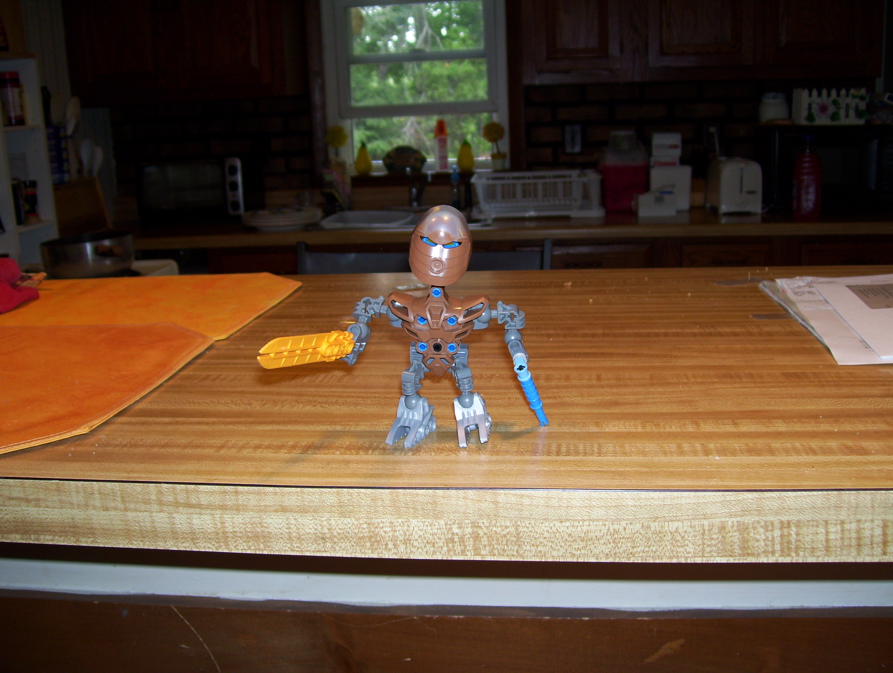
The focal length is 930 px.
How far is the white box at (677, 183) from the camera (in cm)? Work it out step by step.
Opposite edges: (677, 165), (677, 210)
Real size ≈ 16.9 cm
Apparent size = 210 - 165 = 45 px
Distance from the camera = focal length * real size / apparent size = 930 * 16.9 / 45 = 349.3 cm
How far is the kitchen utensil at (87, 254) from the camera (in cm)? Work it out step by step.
Opposite edges: (42, 261), (133, 250)
Real size ≈ 24.2 cm
Apparent size = sqrt((133 - 42)^2 + (261 - 250)^2) = 92 px
Distance from the camera = focal length * real size / apparent size = 930 * 24.2 / 92 = 244.6 cm
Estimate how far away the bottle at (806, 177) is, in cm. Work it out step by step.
Opposite edges: (808, 134), (806, 220)
Real size ≈ 26.4 cm
Apparent size = sqrt((808 - 806)^2 + (220 - 134)^2) = 86 px
Distance from the camera = focal length * real size / apparent size = 930 * 26.4 / 86 = 285.5 cm
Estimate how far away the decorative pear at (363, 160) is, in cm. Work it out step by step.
Opposite edges: (363, 142), (363, 175)
Real size ≈ 12.4 cm
Apparent size = 175 - 142 = 33 px
Distance from the camera = focal length * real size / apparent size = 930 * 12.4 / 33 = 349.5 cm
